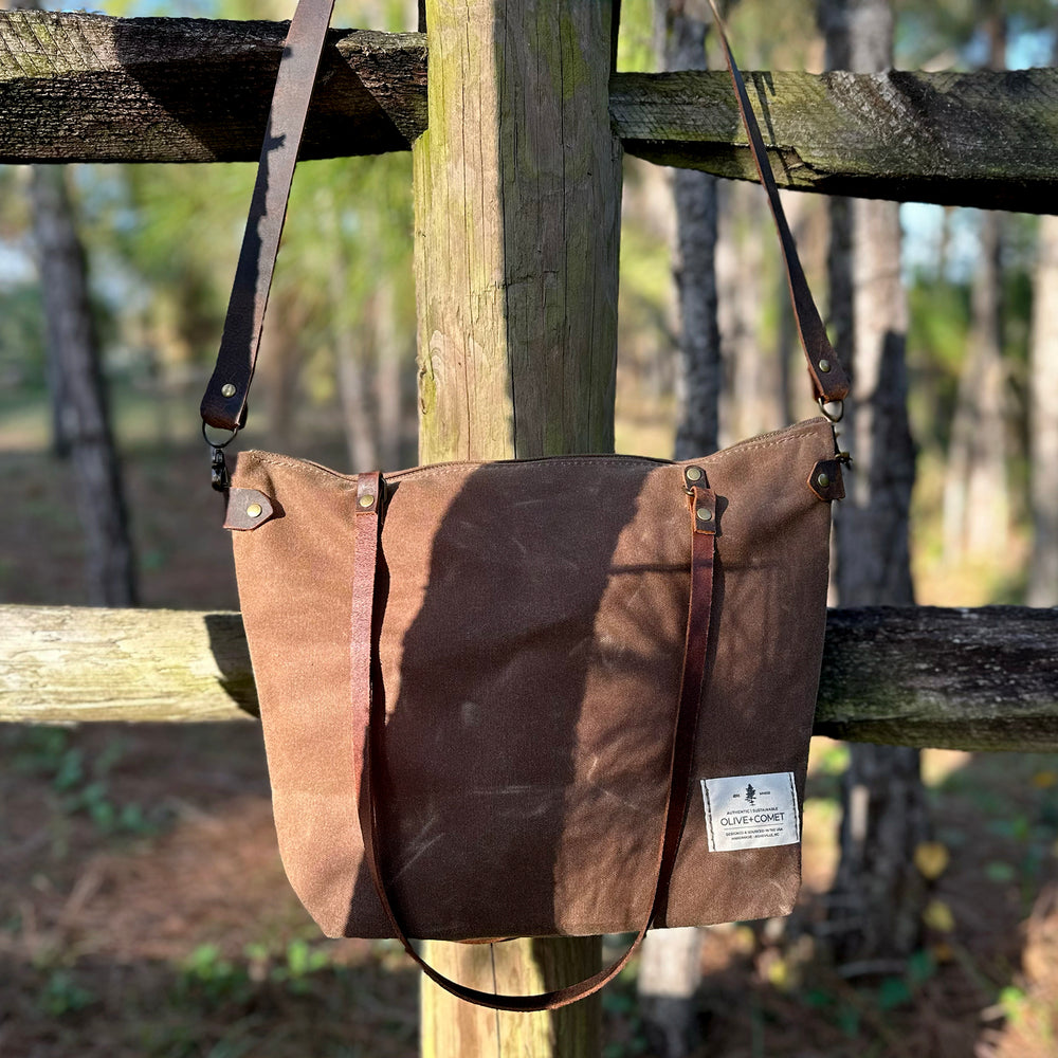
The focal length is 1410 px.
- Quick one: is the white fabric label at (751, 812) under 3 inches wide?
= yep
- Say the depth of the white fabric label at (751, 812). Use inches. Digits only.
= 36
